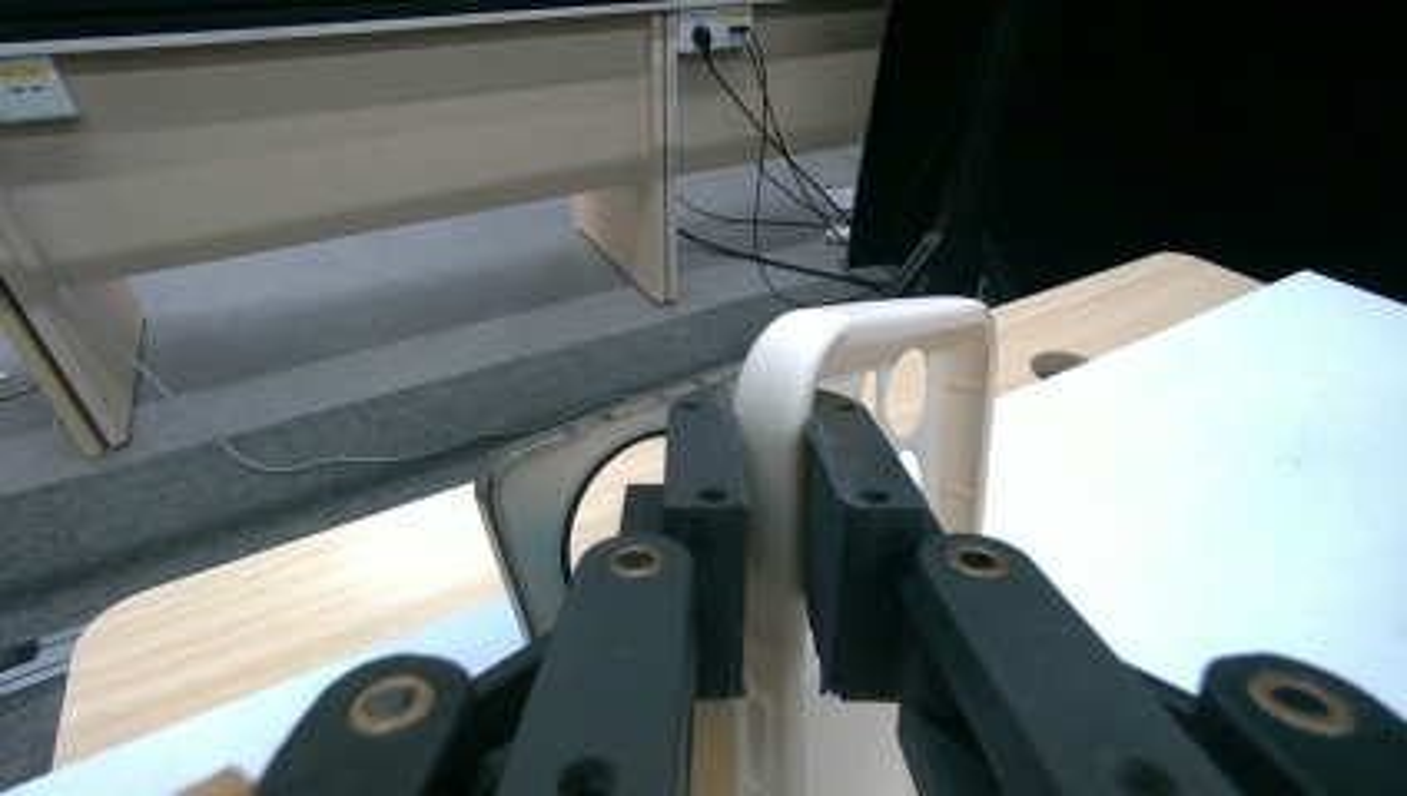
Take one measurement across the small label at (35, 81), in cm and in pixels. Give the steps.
Actual size ≈ 8.6 cm
Opposite edges: (33, 58), (40, 120)
Size in pixels = √((40 - 33)² + (120 - 58)²) = 62 px
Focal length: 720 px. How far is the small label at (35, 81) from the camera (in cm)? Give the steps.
Distance from the camera = focal length · actual size / size in pixels = 720 · 8.6 / 62 = 99.9 cm
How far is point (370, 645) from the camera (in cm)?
30.6
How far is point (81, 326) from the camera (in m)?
1.331
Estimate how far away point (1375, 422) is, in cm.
40.2
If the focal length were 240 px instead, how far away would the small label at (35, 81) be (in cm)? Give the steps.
Distance from the camera = focal length · actual size / size in pixels = 240 · 8.6 / 62 = 33.3 cm
